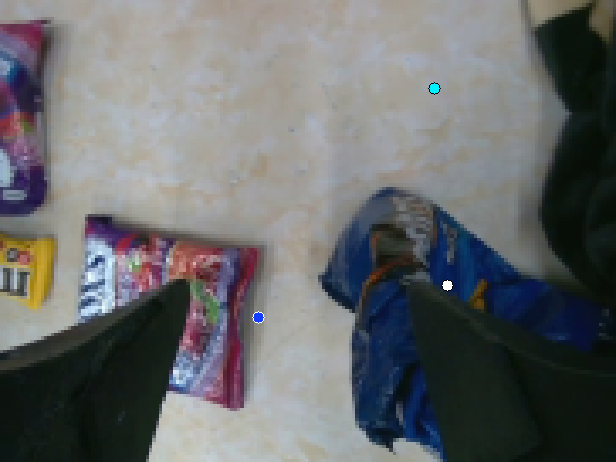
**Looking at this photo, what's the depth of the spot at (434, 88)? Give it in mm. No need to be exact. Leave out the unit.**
283

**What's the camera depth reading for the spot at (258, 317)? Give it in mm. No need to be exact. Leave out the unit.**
311

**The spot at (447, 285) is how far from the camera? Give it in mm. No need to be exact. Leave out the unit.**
235

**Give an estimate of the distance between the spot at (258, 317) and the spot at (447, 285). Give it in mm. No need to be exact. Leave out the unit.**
153

